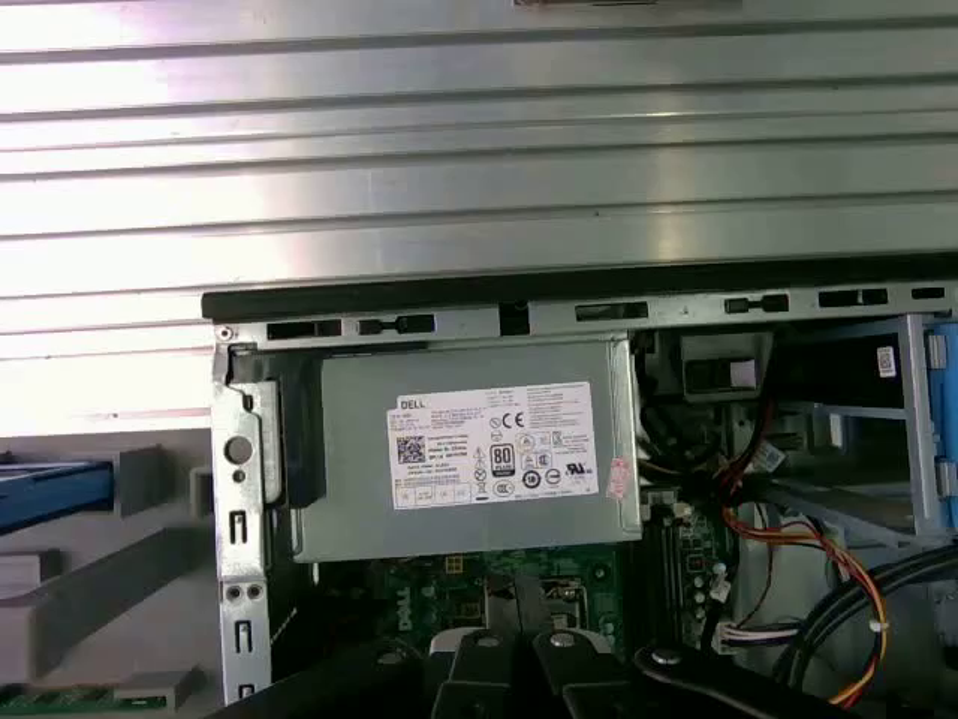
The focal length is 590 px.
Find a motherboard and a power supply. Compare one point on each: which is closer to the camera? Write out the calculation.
Motherboard: pixel (451, 590), depth ≈ 35.7 cm
Power supply: pixel (463, 448), depth ≈ 22.3 cm
Depths: 22.3 < 35.7
Closer: power supply
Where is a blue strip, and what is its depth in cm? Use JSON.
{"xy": [54, 492], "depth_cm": 28.9}
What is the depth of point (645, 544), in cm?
36.0
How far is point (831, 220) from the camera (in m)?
0.392
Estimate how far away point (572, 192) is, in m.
0.388
